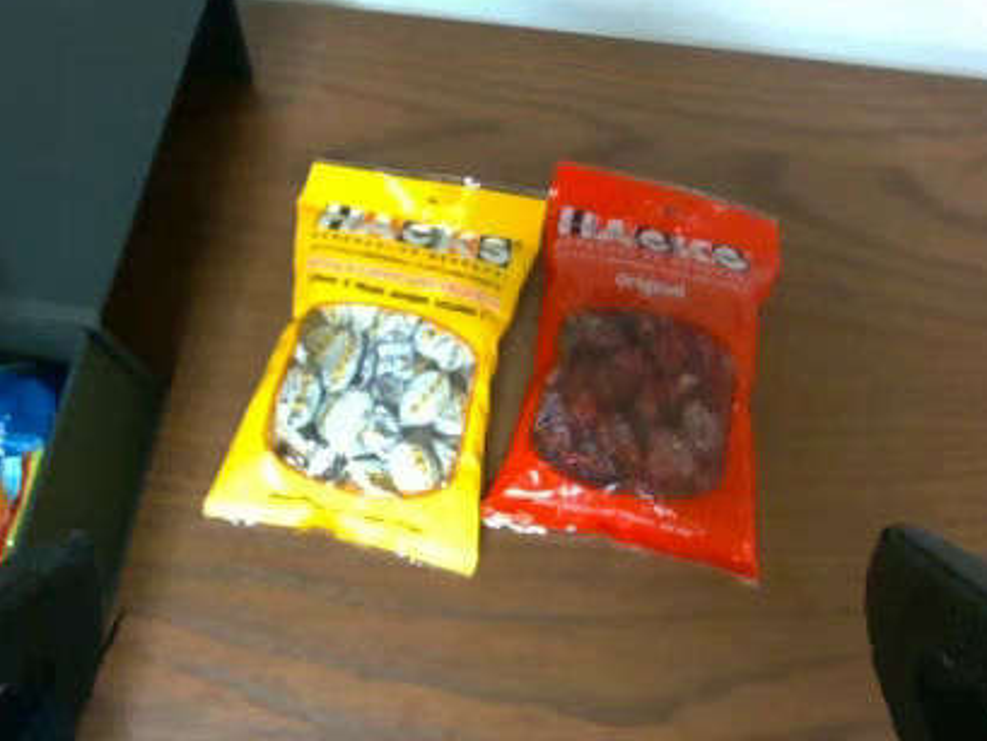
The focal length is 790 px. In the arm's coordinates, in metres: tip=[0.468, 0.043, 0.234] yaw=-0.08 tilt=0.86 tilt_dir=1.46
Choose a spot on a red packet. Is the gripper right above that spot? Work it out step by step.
Red packet: at (628, 467)
Where the gripper would land: (457, 638)
Gap right in the picture ≈ 0.069 m
Gap up in the picture ≈ 0.064 m
Picture right, in the arm's axes = (cos(yaw), sin(yaw)) = (cos(-0.08), sin(-0.08)) = (0.997, -0.080)
Picture up, in the arm's axes = (-sin(yaw), cos(yaw)) = (0.080, 0.997)
Move = gap right * picture right + gap up * picture up = 0.069 * (0.997, -0.080) + 0.064 * (0.080, 0.997) = (0.074, 0.058) m
Target = tip + move = (0.468, 0.043) + (0.074, 0.058) = (0.542, 0.101) m
Length of the move = sqrt(0.074^2 + 0.058^2) = 0.094 m
Lined up (within 0.02 m)? 0.094 >= 0.02, so no
